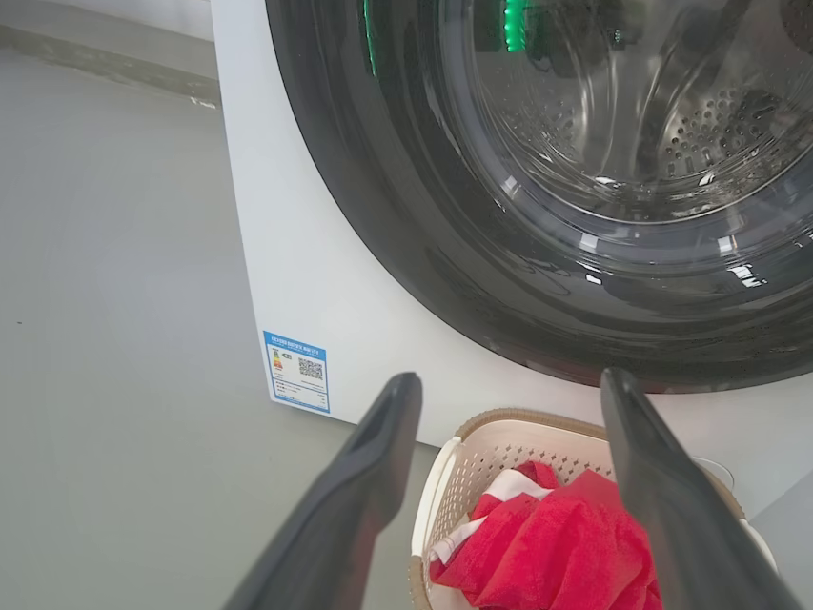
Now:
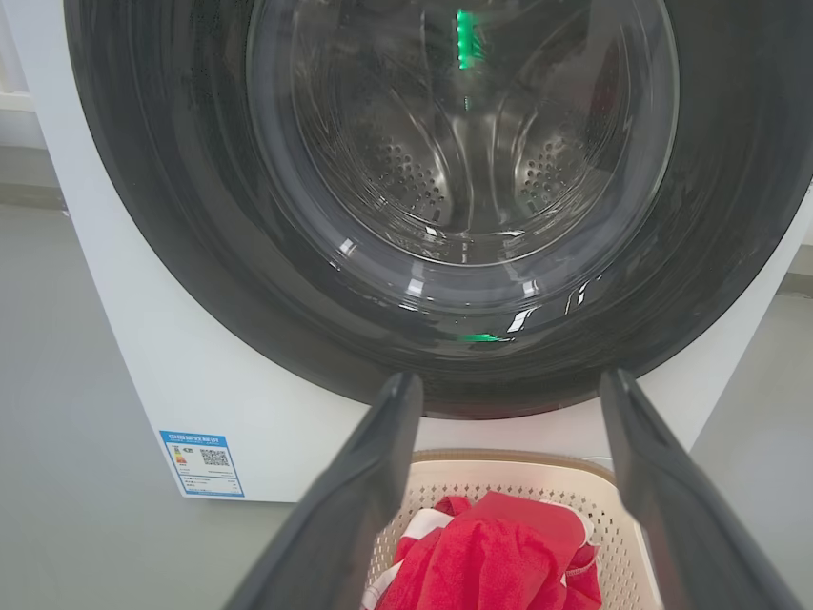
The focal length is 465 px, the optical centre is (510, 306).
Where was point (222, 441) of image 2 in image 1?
[322, 354]
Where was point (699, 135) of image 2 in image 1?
out of view
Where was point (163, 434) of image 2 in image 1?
[266, 335]
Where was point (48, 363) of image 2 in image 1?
[162, 242]
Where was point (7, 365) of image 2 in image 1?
[125, 237]
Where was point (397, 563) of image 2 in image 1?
[477, 520]
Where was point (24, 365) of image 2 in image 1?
[141, 240]
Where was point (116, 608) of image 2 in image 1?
[198, 491]
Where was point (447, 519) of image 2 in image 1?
[537, 489]
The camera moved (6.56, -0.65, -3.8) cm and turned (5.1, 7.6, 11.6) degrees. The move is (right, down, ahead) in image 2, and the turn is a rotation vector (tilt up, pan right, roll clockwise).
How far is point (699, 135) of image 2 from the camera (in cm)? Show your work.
Match in image 1: out of view, so can't triangulate
Depth ~ 32.2 cm
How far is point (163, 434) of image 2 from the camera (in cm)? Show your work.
Match in image 1: (266, 335)
Lens distortion: too large to triangulate
Depth ~ 48.6 cm
